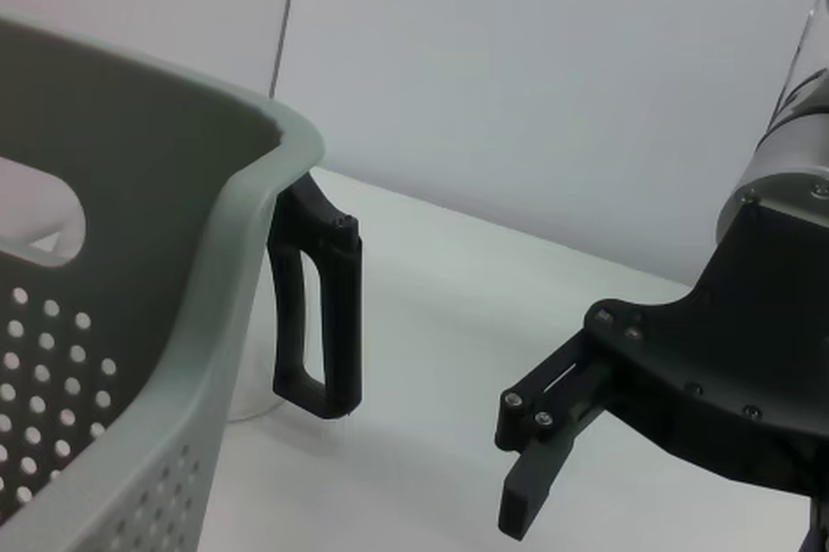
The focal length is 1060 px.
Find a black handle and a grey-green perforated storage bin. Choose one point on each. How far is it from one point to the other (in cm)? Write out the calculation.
Black handle: pixel (308, 226), depth ~ 44.1 cm
Grey-green perforated storage bin: pixel (63, 390), depth ~ 29.9 cm
Gap in the image plane ~ 7.4 cm
Depth gap = 44.1 - 29.9 = 14.2 cm
Straight-line distance = sqrt(gap in the image plane**2 + depth gap**2) = sqrt(7.4**2 + 14.2**2) = 16.0 cm
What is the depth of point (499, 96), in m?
0.834
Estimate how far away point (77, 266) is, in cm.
28.9
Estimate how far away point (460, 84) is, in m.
0.836
